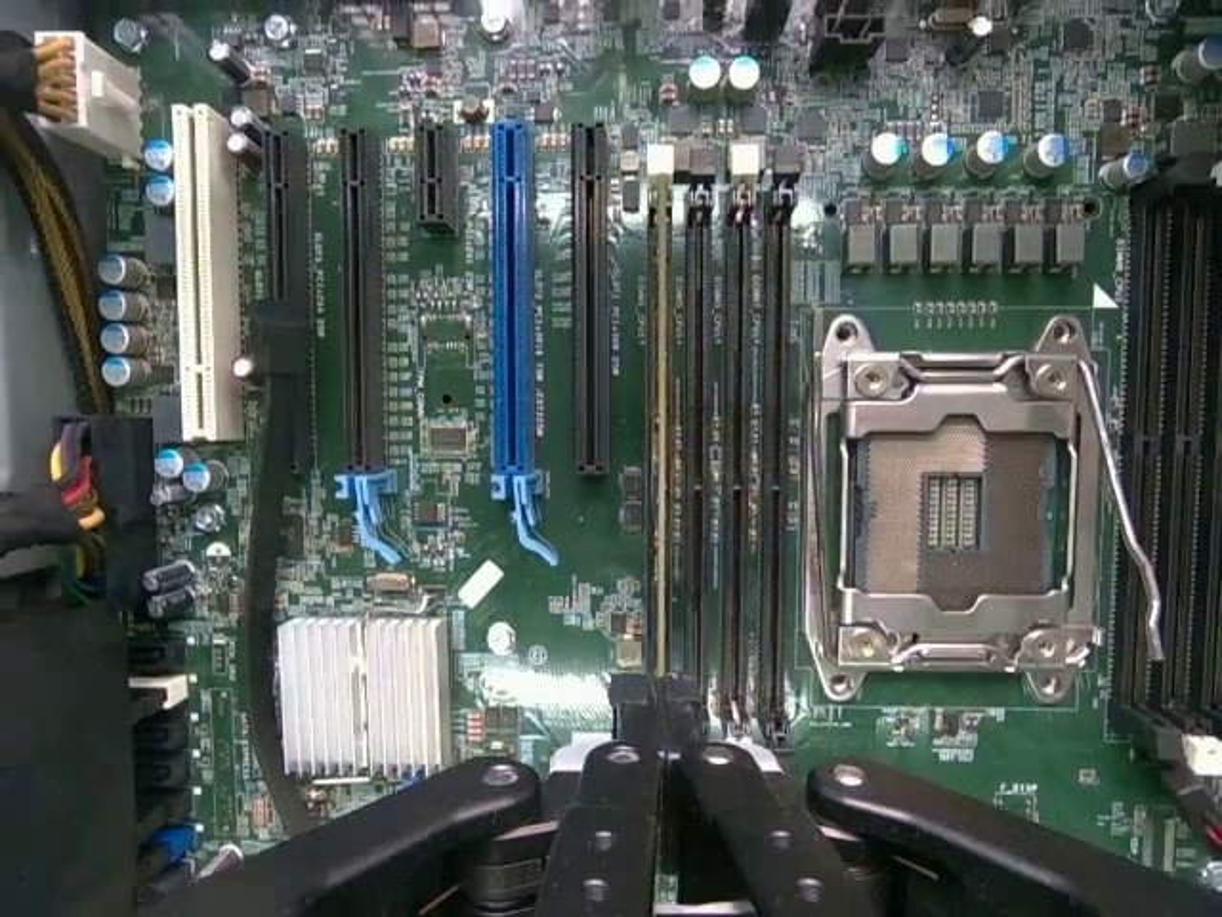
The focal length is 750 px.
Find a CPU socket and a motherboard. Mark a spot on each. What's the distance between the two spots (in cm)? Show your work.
CPU socket: at (951, 469), depth ≈ 19.8 cm
Motherboard: at (757, 348), depth ≈ 20.0 cm
Difference across the image ≈ 6.0 cm
Depth difference = 20.0 - 19.8 = 0.2 cm
Total distance = sqrt(difference across the image^2 + depth difference^2) = sqrt(6.0^2 + 0.2^2) = 6.0 cm
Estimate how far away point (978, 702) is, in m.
0.205
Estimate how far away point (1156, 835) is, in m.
0.205
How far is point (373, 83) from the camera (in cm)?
20.3
